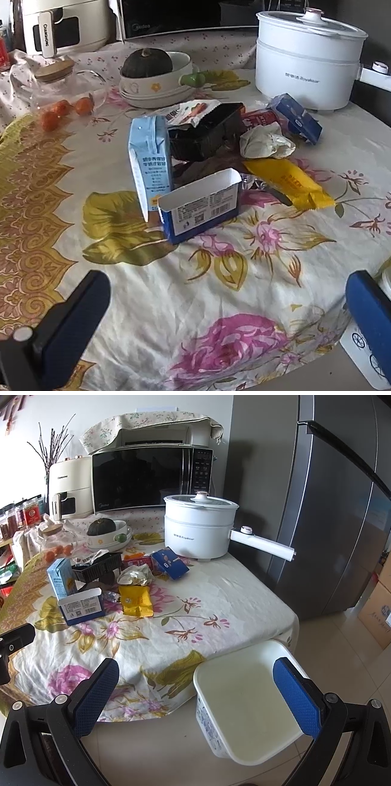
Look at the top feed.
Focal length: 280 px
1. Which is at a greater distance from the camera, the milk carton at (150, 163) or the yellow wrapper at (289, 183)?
The yellow wrapper.
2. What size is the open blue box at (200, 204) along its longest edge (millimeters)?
About 93 millimetres.
